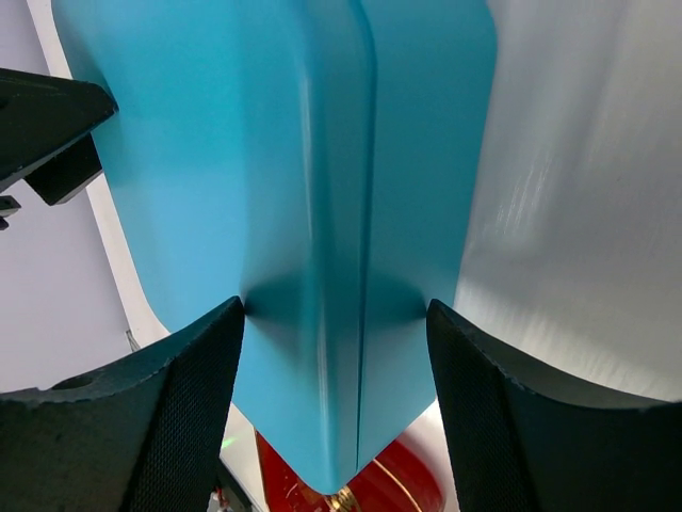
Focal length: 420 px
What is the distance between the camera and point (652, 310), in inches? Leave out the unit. 4.4
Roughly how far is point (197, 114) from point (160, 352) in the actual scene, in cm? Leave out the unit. 6.5
